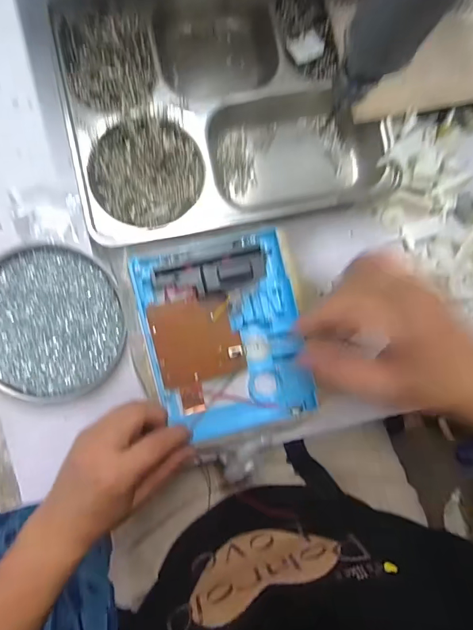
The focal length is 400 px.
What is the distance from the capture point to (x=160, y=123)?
0.335 metres

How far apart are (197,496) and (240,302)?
22.0 cm

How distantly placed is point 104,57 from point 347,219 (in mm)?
264

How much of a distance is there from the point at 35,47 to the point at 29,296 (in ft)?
0.763

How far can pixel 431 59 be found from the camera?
38.2cm

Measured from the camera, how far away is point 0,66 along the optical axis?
359 millimetres

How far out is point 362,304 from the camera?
242mm

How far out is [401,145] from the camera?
375mm

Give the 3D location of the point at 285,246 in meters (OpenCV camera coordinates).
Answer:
(0.043, -0.060, 0.361)

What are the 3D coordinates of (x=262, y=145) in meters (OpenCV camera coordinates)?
(0.024, -0.163, 0.392)

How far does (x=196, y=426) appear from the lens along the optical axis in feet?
1.137

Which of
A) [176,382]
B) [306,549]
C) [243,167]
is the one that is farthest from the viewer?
[243,167]

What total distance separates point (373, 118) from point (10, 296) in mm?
363

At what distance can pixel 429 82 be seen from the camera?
38.2 cm

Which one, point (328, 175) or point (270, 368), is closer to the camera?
point (270, 368)

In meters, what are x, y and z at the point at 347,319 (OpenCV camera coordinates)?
(0.067, 0.003, 0.248)

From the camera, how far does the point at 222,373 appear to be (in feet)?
1.141

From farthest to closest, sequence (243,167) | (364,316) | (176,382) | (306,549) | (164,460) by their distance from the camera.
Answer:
(243,167) → (176,382) → (164,460) → (306,549) → (364,316)

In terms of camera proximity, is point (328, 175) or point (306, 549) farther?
point (328, 175)

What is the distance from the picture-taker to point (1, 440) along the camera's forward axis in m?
0.354

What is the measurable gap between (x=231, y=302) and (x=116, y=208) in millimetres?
127

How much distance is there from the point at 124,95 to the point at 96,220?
0.354 ft

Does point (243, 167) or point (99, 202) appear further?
point (243, 167)
